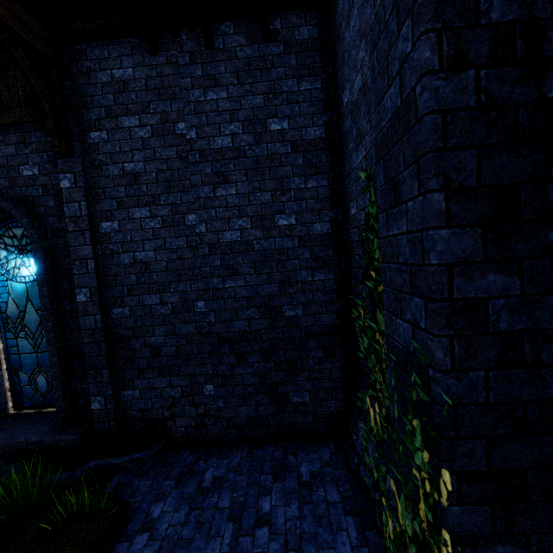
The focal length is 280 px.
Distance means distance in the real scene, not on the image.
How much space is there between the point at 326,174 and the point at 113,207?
12.0ft

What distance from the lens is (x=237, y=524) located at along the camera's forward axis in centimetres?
350

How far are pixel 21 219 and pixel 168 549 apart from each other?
521 cm

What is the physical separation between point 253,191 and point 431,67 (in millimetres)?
3516

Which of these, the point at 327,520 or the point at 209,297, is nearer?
the point at 327,520

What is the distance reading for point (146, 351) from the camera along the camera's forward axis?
4.90m

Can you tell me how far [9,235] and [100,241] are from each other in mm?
2064

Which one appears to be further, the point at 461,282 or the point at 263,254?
the point at 263,254

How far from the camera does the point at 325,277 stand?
4.71 m

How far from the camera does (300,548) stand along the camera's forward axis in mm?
3146

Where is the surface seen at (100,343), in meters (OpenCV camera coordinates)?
(-3.08, 1.17, 4.85)

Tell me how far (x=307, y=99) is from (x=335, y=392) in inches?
195

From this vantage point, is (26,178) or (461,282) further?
(26,178)

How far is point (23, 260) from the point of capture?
17.2 ft

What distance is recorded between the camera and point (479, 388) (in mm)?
1441

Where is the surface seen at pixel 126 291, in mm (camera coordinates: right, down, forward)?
(-2618, 264, 4828)

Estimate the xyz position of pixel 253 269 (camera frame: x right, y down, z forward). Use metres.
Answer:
(-0.39, -0.13, 4.73)

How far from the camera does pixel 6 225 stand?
5.20 m

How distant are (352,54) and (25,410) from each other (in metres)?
8.26

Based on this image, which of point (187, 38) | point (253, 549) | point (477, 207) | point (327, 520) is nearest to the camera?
point (477, 207)

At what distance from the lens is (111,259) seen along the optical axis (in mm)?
4797

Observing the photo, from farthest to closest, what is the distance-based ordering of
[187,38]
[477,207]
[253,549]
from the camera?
[187,38], [253,549], [477,207]

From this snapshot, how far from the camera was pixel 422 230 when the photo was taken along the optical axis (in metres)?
1.49
